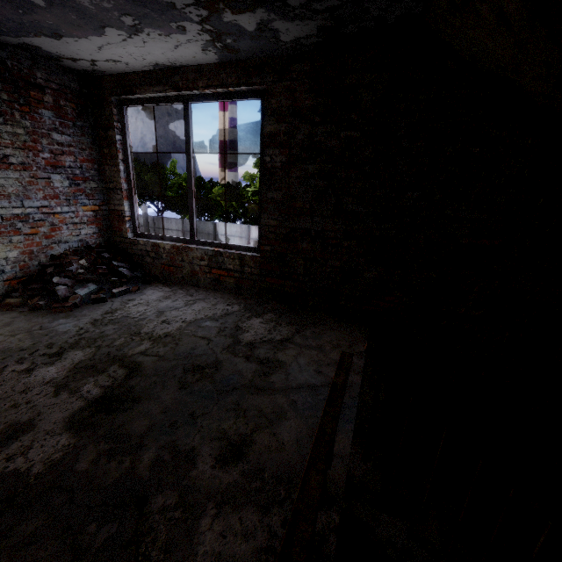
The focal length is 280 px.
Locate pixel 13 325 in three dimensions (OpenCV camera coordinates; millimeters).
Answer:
(-3143, 521, 3303)

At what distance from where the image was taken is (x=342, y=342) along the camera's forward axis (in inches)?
129

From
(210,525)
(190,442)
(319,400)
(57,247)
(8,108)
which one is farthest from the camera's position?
(57,247)

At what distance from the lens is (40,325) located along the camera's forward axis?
333cm

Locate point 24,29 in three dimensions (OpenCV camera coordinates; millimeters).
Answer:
(-2828, -2770, 3094)

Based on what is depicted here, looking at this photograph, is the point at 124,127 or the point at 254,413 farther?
the point at 124,127

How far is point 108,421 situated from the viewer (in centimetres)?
205

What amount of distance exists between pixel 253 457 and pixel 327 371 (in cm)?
114

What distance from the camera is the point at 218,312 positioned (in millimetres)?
3920

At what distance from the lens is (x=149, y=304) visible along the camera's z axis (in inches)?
160

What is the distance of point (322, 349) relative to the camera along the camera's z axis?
3139 mm

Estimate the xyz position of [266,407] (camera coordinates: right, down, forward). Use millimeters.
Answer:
(-116, 1020, 2258)

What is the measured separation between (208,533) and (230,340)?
191cm

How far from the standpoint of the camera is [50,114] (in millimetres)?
3996

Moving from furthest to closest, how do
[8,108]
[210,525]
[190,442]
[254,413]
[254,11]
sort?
[8,108] > [254,11] > [254,413] > [190,442] > [210,525]

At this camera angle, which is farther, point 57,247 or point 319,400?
point 57,247

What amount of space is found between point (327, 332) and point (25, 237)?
436 cm

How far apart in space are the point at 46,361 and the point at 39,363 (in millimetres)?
52

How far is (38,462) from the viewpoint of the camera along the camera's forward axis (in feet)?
5.69

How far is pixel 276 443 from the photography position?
6.40ft

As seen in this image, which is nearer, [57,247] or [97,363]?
[97,363]

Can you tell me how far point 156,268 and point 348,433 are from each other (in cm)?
423

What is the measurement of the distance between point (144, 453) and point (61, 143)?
4604 millimetres
